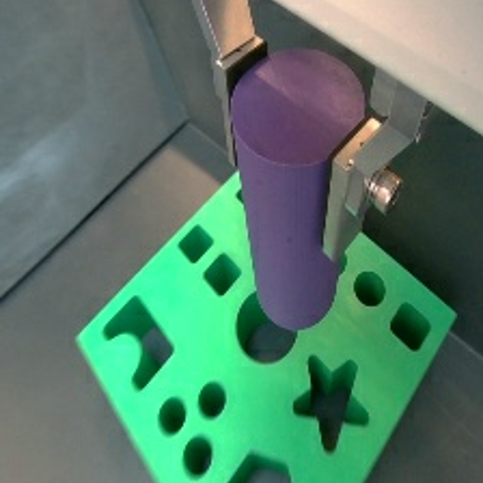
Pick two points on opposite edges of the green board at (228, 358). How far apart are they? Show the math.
True size ≈ 24.3 cm
Edges: (116, 296), (383, 446)
Apparent size = √((383 - 116)² + (446 - 296)²) = 306 px
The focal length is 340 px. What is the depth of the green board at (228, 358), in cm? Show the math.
Distance = focal length · true size / apparent size = 340 · 24.3 / 306 = 27.0 cm
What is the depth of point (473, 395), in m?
0.30
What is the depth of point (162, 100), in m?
0.46
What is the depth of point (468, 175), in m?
0.25
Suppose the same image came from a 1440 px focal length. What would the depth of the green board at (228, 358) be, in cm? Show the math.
Distance = focal length · true size / apparent size = 1440 · 24.3 / 306 = 114.4 cm
